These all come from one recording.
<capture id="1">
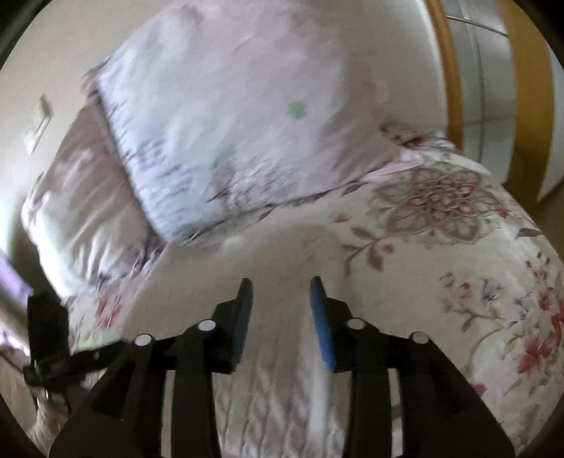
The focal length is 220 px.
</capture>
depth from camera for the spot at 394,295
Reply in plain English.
6.9in from the camera.
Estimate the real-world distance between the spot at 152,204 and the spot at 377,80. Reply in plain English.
Looks like 16.3in.
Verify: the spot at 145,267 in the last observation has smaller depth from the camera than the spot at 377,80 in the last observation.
no
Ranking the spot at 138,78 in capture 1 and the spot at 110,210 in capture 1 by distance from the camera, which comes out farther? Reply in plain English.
It would be the spot at 110,210 in capture 1.
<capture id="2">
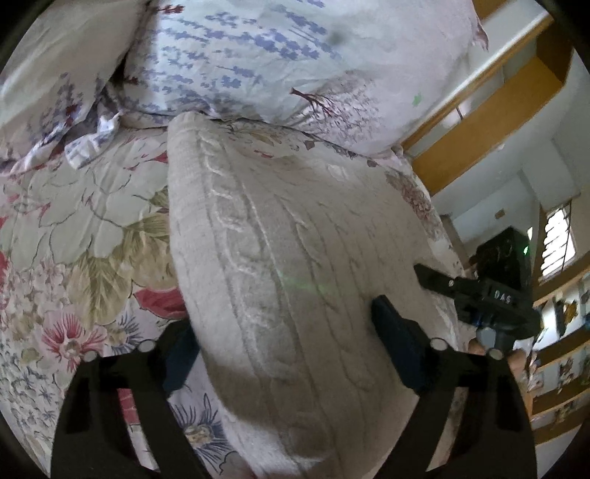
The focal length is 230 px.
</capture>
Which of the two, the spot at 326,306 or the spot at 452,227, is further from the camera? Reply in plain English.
That would be the spot at 452,227.
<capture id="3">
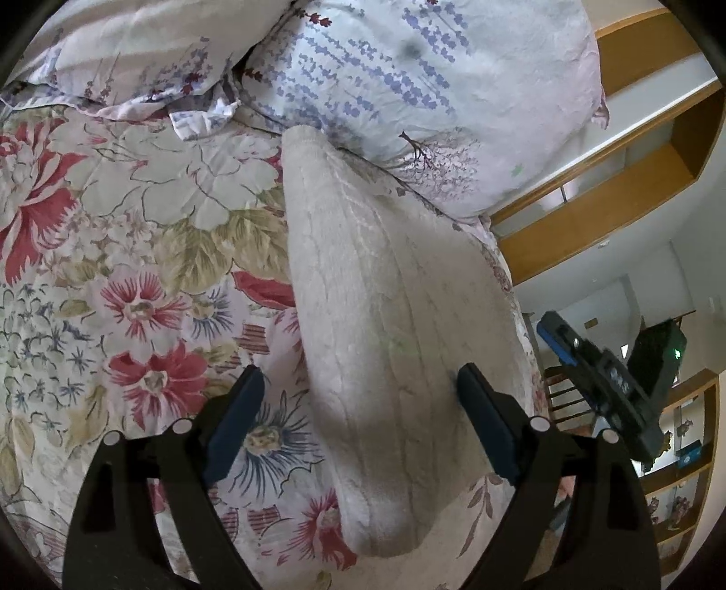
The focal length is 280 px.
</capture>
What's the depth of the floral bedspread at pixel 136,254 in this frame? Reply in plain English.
It's roughly 3.9in from the lens.
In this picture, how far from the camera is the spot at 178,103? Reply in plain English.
5.0in from the camera.
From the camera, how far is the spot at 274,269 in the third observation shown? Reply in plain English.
Approximately 6.1in.
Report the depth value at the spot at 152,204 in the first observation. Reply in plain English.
The spot at 152,204 in the first observation sits about 12.5in away.
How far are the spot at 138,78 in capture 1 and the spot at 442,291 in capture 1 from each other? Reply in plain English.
My estimate is 18.1in.
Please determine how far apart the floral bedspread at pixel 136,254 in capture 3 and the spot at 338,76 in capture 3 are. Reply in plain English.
7.6in or so.
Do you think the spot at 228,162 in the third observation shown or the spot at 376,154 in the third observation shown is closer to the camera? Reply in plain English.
The spot at 228,162 in the third observation shown is the nearer one.
